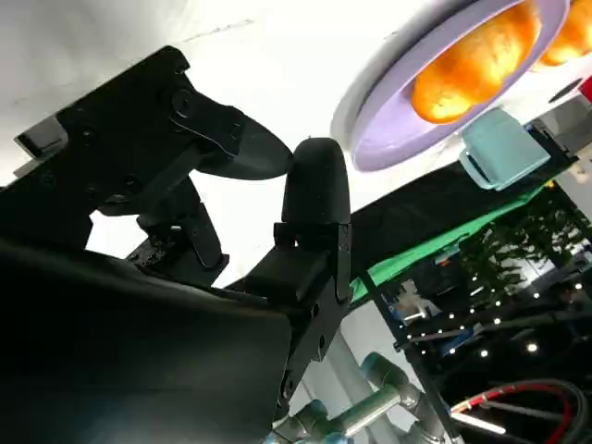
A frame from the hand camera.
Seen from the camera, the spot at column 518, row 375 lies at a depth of 4620 mm.
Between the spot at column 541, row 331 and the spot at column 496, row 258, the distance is 1430 mm.
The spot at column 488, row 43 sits 230 mm from the camera.
